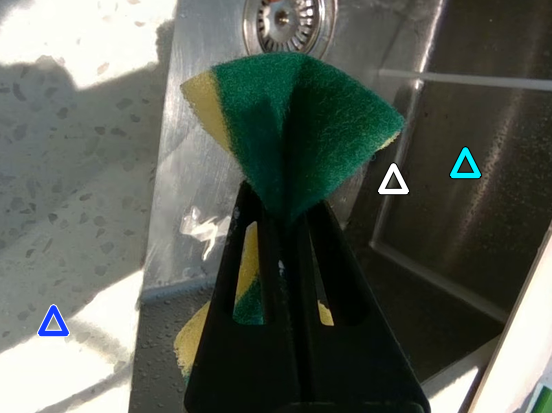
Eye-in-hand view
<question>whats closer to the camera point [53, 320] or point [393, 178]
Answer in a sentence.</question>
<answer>Point [53, 320] is closer to the camera.</answer>
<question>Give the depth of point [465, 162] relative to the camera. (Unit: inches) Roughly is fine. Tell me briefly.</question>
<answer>22 inches.</answer>
